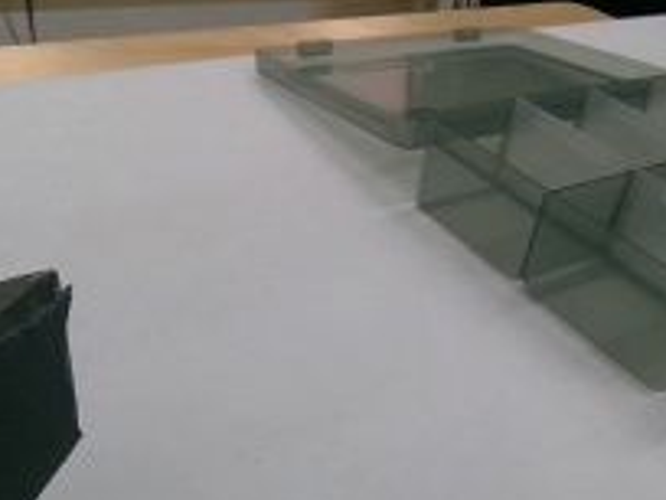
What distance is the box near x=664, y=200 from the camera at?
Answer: The box near x=664, y=200 sits about 25.4 cm away.
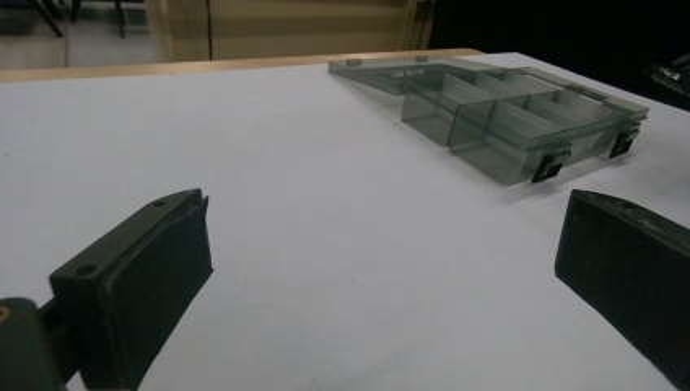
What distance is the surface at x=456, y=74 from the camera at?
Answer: The surface at x=456, y=74 sits about 35.0 cm away.
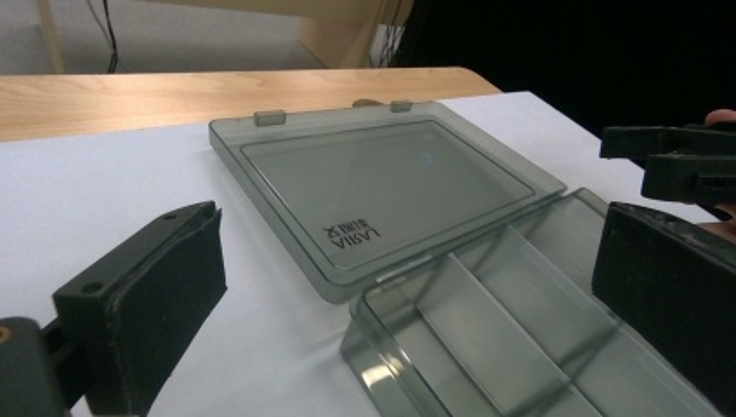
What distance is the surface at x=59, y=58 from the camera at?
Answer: The surface at x=59, y=58 sits about 119.7 cm away.
